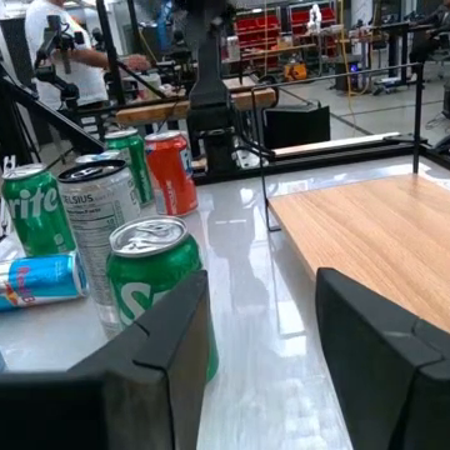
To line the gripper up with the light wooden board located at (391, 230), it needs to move 14.9 cm to the right.
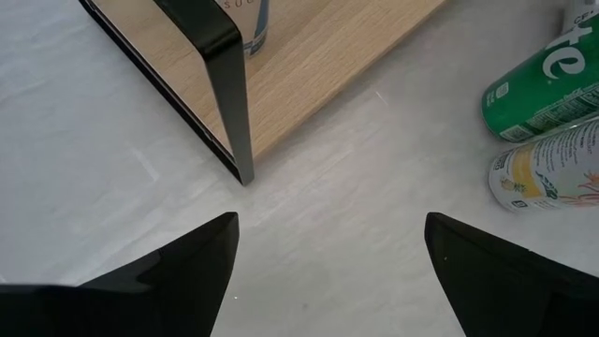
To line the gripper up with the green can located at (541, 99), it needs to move 16.8 cm to the right.
